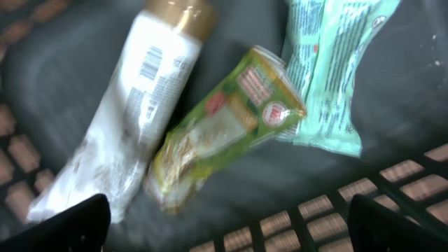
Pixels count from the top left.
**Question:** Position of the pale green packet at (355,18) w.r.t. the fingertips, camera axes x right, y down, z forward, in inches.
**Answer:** [3.5, -4.2, 2.2]

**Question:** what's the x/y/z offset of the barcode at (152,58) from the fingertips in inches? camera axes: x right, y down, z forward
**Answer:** [-1.8, -3.1, 2.1]

